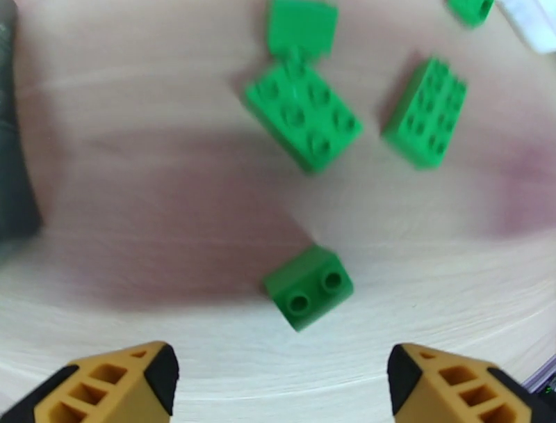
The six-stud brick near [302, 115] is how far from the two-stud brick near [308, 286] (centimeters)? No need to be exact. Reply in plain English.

Just about 7 centimeters.

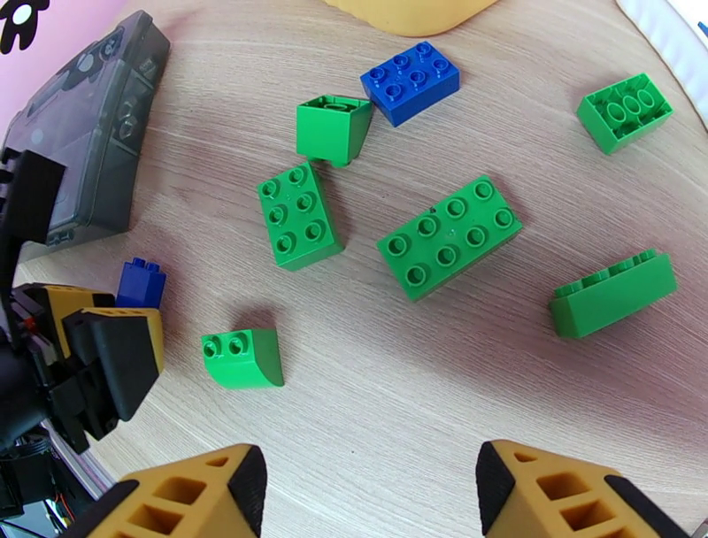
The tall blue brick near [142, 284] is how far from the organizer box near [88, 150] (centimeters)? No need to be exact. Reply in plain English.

Just about 10 centimeters.

